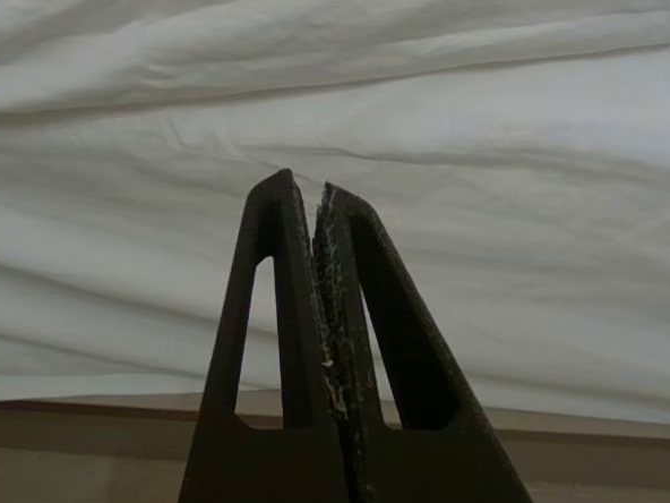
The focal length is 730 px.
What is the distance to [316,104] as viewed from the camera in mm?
338

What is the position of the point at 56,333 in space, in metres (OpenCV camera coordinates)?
(-0.171, 0.050, 0.431)

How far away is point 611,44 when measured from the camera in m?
0.343

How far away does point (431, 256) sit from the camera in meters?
0.391

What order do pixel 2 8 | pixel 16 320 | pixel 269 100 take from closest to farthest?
pixel 2 8 < pixel 269 100 < pixel 16 320

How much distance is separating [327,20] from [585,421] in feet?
1.097

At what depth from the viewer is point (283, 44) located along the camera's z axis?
0.309 metres

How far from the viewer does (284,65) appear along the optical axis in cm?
31.5

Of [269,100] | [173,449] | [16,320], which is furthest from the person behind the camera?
[173,449]

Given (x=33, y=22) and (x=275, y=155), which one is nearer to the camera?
(x=33, y=22)

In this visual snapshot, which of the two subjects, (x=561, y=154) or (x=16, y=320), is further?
(x=16, y=320)

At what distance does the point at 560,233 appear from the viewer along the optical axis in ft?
1.255

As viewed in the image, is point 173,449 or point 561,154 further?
point 173,449

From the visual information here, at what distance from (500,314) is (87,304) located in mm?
236

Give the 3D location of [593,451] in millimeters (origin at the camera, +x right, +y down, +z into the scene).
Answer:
(291, 227, 866)

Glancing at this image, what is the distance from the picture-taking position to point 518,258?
392mm

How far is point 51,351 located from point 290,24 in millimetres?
268

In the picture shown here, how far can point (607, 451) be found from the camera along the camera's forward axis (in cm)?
86.8

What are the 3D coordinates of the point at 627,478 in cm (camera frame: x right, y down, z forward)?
(32.4, 25.4, 85.4)

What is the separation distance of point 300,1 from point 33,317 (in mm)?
250

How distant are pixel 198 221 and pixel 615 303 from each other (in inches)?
9.06

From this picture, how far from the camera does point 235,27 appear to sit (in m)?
0.305

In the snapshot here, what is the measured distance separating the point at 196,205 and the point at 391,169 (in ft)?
0.324
